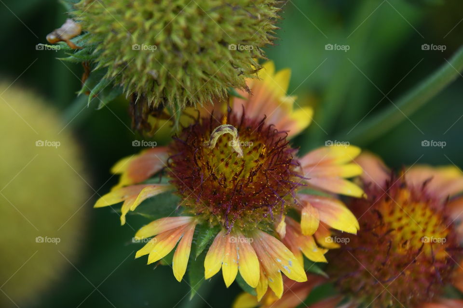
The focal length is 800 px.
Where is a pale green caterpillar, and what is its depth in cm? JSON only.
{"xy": [221, 132], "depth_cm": 17.5}
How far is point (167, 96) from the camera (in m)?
0.170
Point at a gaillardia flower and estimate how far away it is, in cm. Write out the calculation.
Location: (244, 189)
Opposite edges: (95, 205), (360, 172)
Apparent span = √((360 − 95)² + (205 − 172)²) = 267 px
Real span ≈ 6.2 cm
Distance = focal length × real span ÷ apparent span = 800 × 6.2 ÷ 267 = 18.6 cm
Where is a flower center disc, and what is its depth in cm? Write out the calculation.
Location: (233, 173)
Opposite edges: (170, 157), (295, 186)
Apparent span = √((295 − 170)² + (186 − 157)²) = 128 px
Real span ≈ 3.0 cm
Distance = focal length × real span ÷ apparent span = 800 × 3.0 ÷ 128 = 18.8 cm
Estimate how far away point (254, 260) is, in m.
0.177
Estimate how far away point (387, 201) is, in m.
0.206
